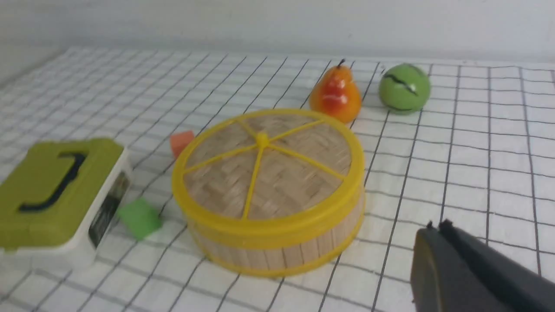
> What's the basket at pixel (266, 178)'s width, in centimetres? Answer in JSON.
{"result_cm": 20.3}
